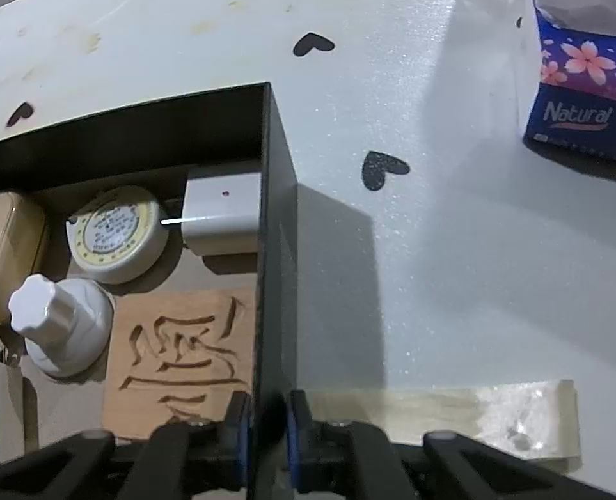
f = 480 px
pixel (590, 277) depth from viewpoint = 19.8 cm
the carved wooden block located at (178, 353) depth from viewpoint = 18.8 cm
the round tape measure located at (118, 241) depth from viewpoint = 22.0 cm
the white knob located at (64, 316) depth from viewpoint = 19.5 cm
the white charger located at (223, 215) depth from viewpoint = 20.7 cm
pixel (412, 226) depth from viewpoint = 22.4 cm
